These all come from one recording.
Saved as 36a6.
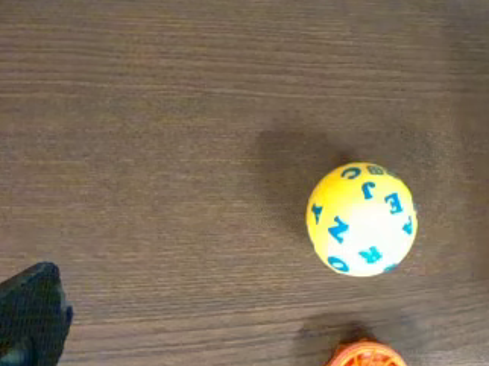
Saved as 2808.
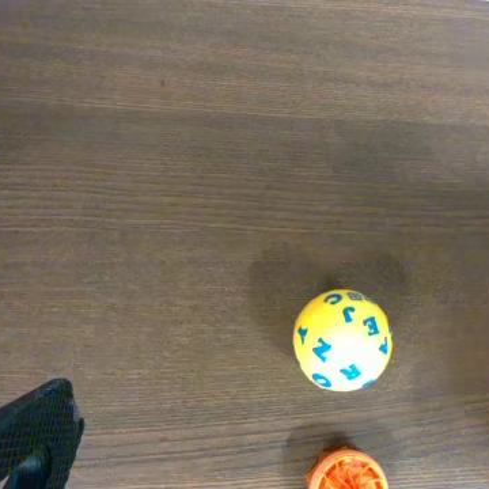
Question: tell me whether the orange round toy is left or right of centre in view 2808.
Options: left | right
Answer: right

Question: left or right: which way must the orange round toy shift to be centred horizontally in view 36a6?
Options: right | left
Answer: left

